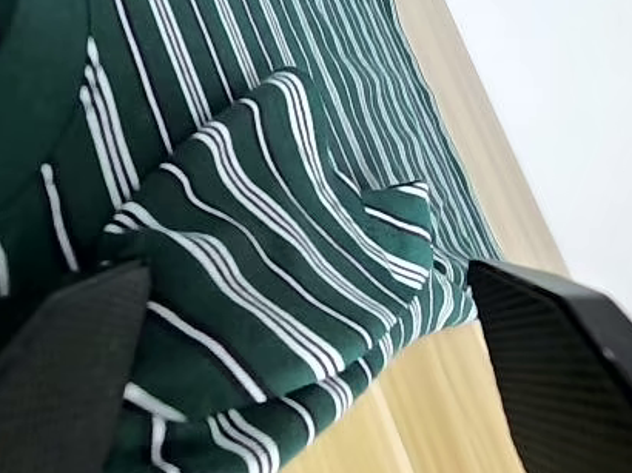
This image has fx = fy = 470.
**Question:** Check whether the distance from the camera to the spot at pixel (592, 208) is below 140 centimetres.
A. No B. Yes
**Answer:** B

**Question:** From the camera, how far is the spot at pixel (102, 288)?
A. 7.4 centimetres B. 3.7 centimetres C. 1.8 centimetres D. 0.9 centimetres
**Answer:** A

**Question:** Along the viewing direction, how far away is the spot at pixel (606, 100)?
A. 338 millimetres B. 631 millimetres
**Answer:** B

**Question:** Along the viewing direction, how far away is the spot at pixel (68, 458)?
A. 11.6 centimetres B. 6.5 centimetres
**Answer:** B

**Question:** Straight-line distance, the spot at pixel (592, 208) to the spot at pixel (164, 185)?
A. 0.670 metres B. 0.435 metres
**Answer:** A

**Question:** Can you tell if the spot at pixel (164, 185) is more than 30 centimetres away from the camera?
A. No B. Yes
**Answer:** A

